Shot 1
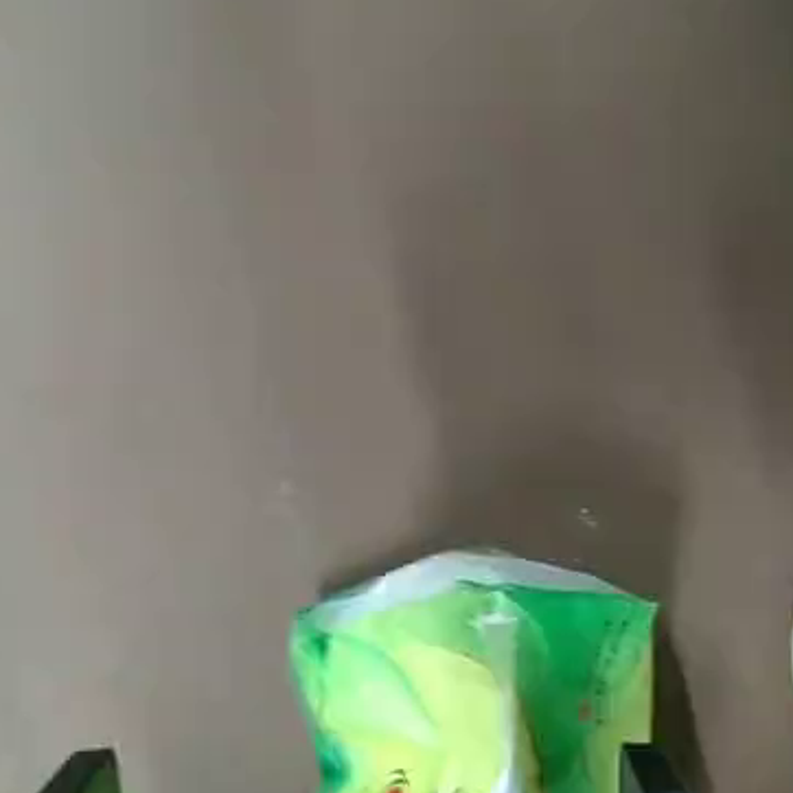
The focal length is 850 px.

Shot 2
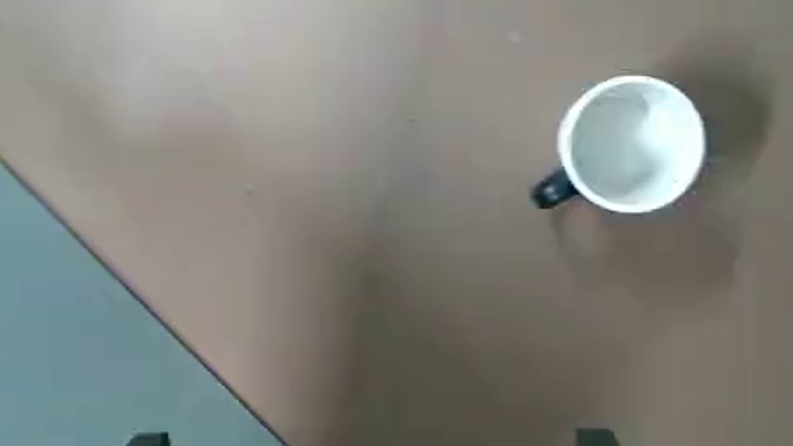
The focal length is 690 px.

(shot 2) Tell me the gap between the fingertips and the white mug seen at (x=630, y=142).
Around 0.448 m, I'd say.
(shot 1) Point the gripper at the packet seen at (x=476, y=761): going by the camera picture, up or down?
Down.
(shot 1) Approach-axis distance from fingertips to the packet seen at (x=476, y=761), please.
About 0.039 m.
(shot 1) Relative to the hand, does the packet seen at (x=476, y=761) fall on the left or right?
Right, no doubt.
